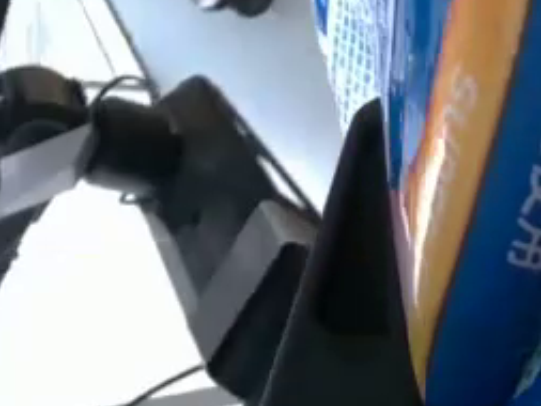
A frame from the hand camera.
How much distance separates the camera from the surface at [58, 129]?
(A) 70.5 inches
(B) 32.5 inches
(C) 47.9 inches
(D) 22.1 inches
(D)
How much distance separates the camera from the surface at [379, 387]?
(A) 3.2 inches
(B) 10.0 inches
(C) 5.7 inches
(A)
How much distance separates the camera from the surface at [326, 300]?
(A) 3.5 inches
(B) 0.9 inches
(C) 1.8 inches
(A)
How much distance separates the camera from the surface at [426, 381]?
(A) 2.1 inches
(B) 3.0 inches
(B)
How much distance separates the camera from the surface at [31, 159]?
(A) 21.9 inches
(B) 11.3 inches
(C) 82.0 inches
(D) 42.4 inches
(A)
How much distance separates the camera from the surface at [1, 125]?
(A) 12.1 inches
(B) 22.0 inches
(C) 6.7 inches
(B)
